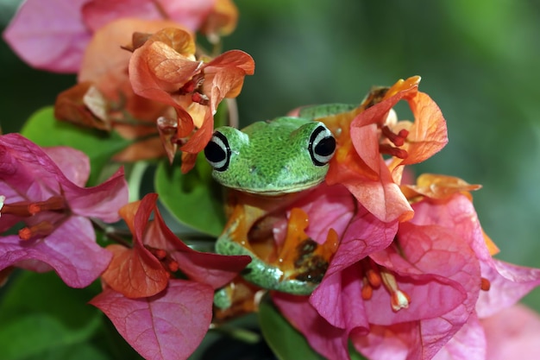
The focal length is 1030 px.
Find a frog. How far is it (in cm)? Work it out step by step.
Pixel: (270, 184)
Opposite edges: (254, 284), (282, 116)
Span in pixels = √((282 − 254)² + (284 − 116)²) = 170 px
Physical span ≈ 3.1 cm
Depth = focal length × physical span ÷ span in pixels = 1030 × 3.1 ÷ 170 = 18.8 cm
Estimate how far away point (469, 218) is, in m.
0.200
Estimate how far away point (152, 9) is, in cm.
24.5
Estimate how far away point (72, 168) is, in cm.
20.9
